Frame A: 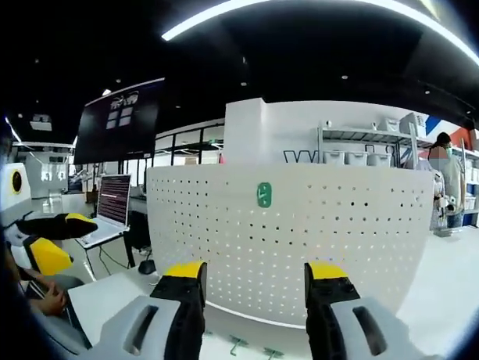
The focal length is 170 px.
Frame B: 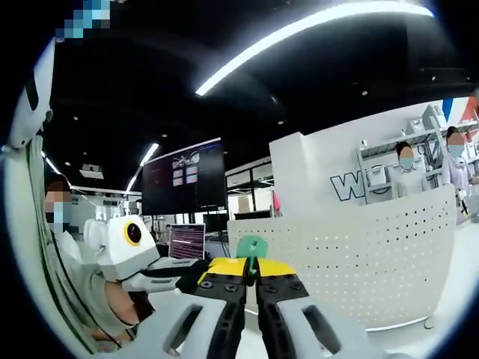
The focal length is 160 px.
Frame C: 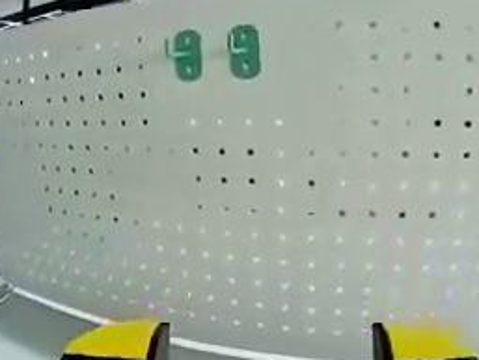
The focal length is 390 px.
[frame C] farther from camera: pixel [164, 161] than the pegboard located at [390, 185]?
yes
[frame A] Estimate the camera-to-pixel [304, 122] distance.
Close to 2.61 meters.
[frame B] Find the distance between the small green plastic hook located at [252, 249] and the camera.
Depth: 0.12 meters.
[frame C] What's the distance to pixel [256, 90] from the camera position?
I'd estimate 0.32 meters.
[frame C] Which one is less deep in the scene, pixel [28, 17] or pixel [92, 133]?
Pixel [92, 133] is closest.
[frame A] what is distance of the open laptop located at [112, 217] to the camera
Its depth is about 0.61 meters.
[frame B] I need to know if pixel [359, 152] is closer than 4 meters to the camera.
yes
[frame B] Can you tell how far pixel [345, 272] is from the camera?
0.28 meters.
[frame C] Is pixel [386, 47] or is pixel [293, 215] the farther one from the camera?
Probably pixel [293, 215].
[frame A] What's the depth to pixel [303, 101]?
The camera is 2.62 meters from pixel [303, 101].
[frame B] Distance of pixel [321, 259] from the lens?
0.33 meters.
